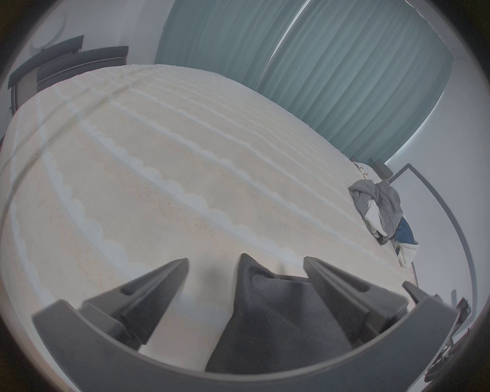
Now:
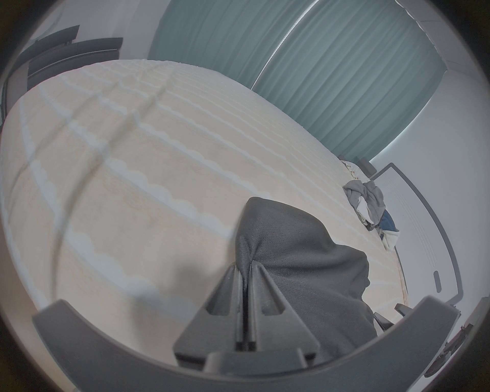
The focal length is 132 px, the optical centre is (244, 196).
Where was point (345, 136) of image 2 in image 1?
[357, 136]
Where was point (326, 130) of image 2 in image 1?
[335, 129]
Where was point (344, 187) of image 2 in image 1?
[351, 188]
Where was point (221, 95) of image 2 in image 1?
[198, 89]
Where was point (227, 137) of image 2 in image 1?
[164, 122]
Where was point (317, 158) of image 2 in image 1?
[316, 153]
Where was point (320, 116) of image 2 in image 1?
[328, 114]
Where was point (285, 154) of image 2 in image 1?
[256, 142]
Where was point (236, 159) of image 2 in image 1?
[156, 144]
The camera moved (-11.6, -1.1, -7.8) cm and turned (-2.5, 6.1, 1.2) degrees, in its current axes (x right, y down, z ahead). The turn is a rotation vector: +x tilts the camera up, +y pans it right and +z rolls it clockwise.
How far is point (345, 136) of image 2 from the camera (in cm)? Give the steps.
Match in image 1: (357, 136)
Lens distortion: too large to triangulate
Depth by eye ≈ 125.3 cm
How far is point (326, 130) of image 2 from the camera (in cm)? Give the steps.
Match in image 1: (335, 129)
Lens distortion: too large to triangulate
Depth by eye ≈ 127.6 cm
